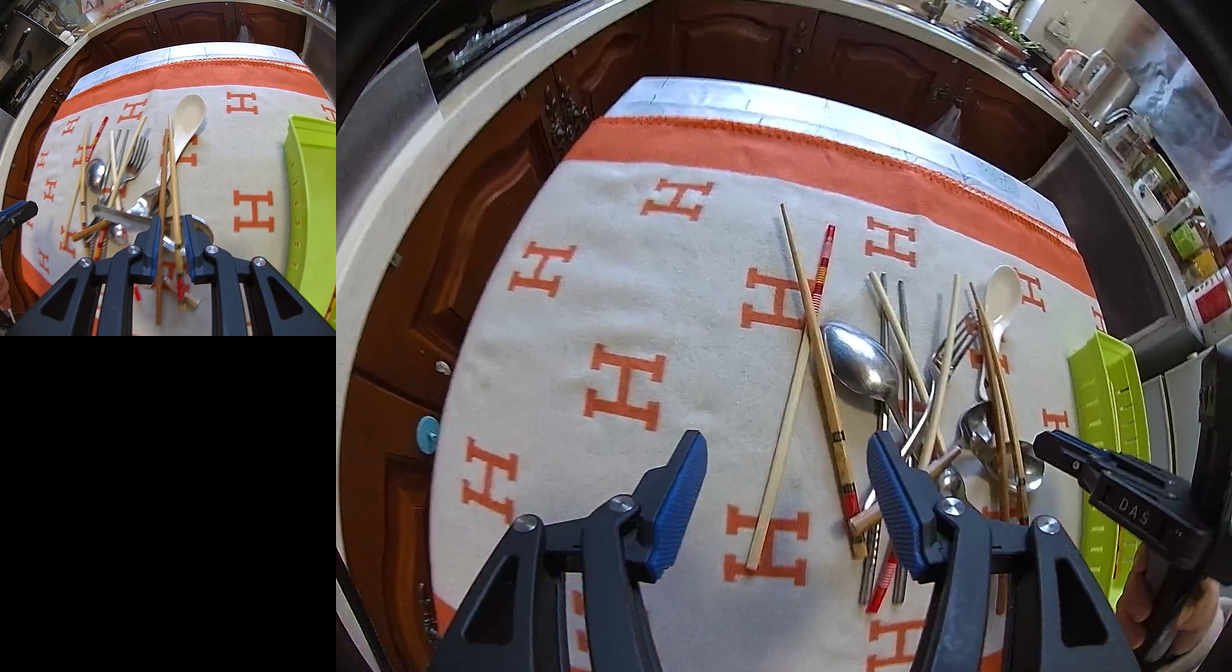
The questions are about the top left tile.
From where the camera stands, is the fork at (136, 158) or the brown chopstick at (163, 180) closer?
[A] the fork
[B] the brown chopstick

B

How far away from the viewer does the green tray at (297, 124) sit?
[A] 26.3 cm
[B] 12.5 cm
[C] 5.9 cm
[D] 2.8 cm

B

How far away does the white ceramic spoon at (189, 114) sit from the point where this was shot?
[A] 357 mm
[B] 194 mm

B

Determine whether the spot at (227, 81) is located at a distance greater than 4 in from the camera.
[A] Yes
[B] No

A

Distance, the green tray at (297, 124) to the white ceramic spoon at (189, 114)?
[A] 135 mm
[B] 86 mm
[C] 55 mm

A

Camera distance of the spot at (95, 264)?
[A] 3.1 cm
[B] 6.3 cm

B

